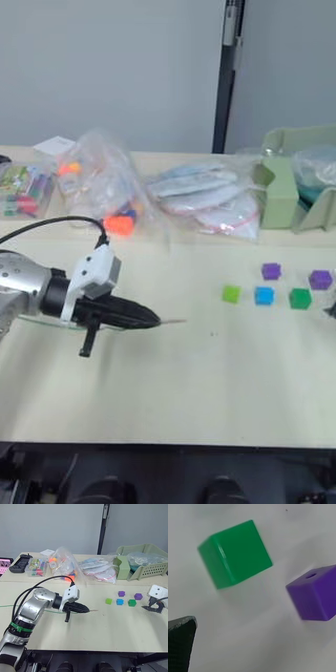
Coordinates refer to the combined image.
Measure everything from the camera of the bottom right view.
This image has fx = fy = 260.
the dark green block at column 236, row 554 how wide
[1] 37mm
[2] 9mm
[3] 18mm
[1] 37mm

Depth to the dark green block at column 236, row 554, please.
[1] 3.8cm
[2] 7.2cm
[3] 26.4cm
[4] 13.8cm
[4] 13.8cm

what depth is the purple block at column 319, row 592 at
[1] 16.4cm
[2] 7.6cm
[1] 16.4cm

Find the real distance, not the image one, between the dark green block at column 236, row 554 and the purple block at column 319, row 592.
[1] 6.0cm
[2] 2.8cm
[1] 6.0cm

